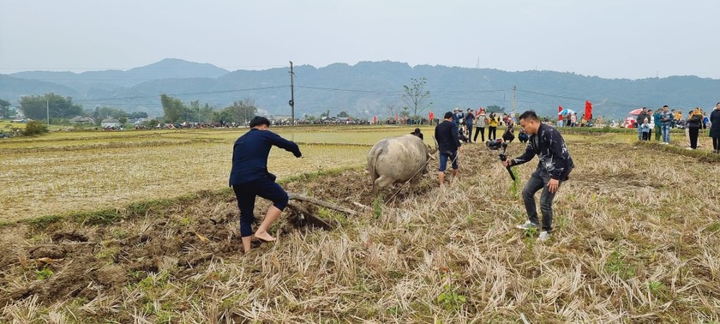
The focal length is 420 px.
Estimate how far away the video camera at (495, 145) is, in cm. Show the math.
Opposite edges: (485, 144), (507, 144)
True span ≈ 34.5 cm
Apparent span = 507 − 485 = 22 px
Depth = focal length × true span / apparent span = 420 × 34.5 / 22 = 658.6 cm
